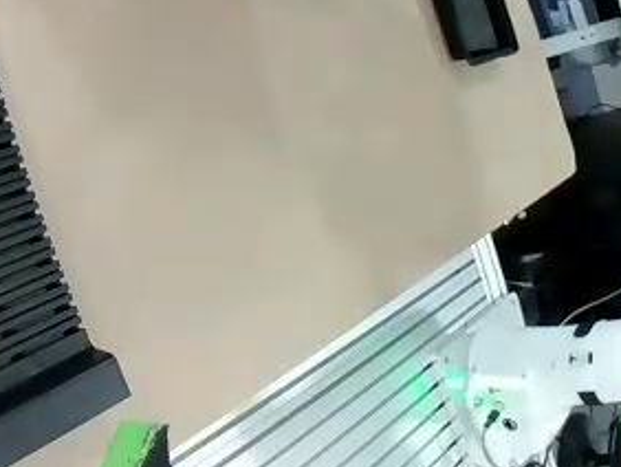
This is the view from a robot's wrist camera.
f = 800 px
What's the range from the camera to the spot at pixel <29, 227> in centimetres?
Approximately 49 cm
In this photo, does the spot at pixel <320, 144> lie less than 100 cm from the point the shot was taken from? Return a boolean.
True
how far away is the spot at pixel <538, 443> from the camera in this shot
[centimetres]
Approximately 108 cm
